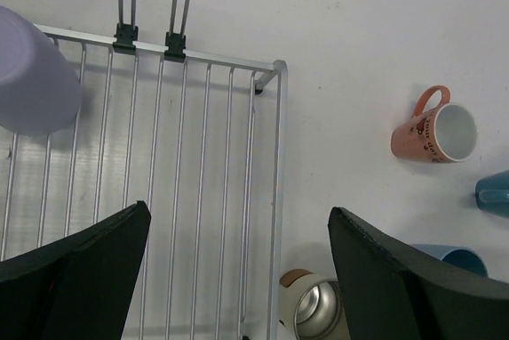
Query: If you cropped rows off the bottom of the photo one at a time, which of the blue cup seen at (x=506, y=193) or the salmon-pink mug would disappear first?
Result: the blue cup
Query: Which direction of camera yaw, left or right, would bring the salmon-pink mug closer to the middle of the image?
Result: right
